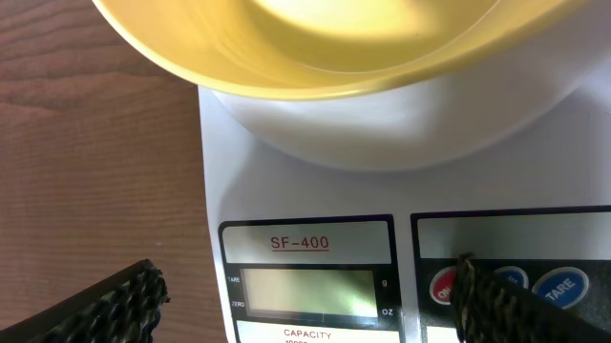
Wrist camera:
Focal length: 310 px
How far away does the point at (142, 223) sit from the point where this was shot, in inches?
Maybe 6.4 inches.
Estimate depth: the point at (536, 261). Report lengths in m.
The point at (536, 261) sits about 0.090 metres away.
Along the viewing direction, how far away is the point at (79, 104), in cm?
I'd estimate 18.0 centimetres.
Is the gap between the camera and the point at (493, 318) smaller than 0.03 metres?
No.
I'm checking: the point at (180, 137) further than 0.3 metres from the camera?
No.
